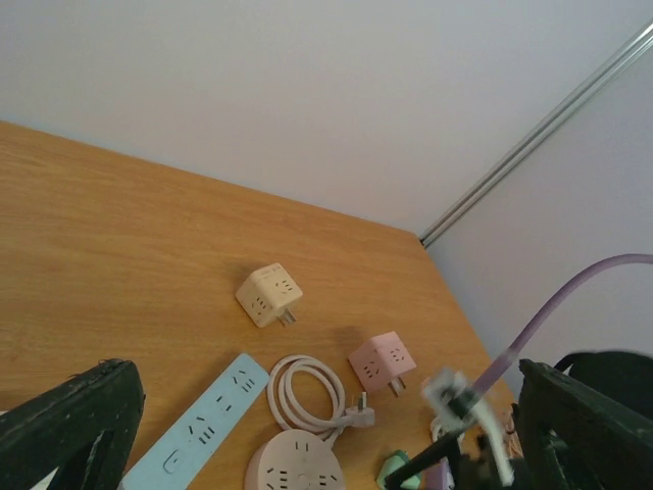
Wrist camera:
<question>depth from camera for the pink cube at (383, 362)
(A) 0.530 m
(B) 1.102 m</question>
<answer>A</answer>
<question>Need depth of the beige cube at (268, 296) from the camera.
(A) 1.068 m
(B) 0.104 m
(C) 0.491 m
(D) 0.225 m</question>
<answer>C</answer>
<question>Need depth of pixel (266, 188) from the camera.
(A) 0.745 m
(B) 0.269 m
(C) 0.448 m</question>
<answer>A</answer>
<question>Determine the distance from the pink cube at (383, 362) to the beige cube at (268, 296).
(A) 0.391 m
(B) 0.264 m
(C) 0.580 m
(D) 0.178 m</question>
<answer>D</answer>
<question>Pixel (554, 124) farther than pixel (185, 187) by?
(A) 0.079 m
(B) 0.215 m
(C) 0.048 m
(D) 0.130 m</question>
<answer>B</answer>
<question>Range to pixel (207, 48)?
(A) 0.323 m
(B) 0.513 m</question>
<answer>B</answer>
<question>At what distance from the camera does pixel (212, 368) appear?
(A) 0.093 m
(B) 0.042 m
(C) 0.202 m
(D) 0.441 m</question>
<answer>D</answer>
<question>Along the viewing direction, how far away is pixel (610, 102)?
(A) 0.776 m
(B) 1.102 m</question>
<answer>A</answer>
